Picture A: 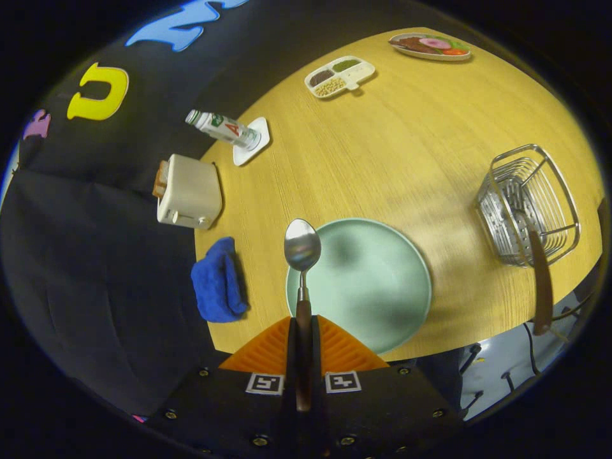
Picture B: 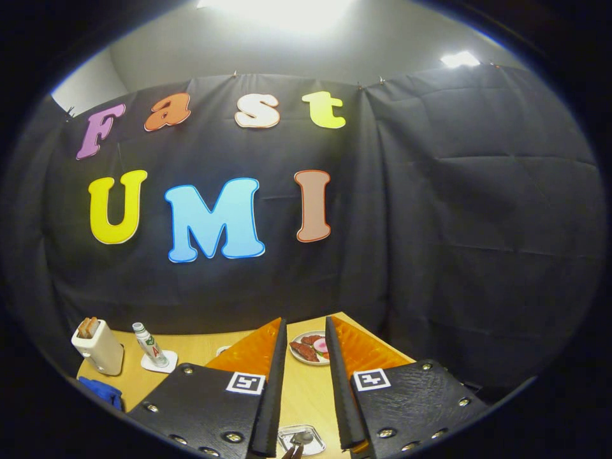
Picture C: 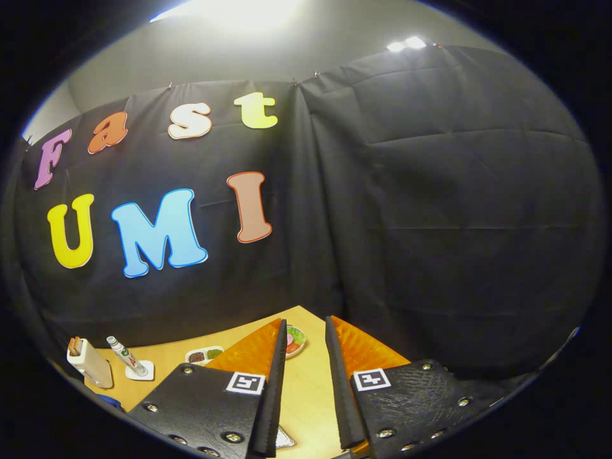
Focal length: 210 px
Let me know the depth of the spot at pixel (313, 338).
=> 64.0 cm
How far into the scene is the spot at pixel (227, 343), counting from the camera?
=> 64.3 cm
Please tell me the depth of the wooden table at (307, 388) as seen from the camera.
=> 38.5 cm
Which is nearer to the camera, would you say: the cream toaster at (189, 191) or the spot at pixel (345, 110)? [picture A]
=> the spot at pixel (345, 110)
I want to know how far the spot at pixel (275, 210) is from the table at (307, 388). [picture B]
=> 69.2 cm
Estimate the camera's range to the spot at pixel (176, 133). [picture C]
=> 65.6 cm
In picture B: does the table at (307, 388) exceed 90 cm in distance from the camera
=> nope
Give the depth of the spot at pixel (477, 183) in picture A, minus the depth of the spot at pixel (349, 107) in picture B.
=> -75.9 cm
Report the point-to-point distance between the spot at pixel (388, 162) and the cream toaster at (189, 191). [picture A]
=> 44.1 cm
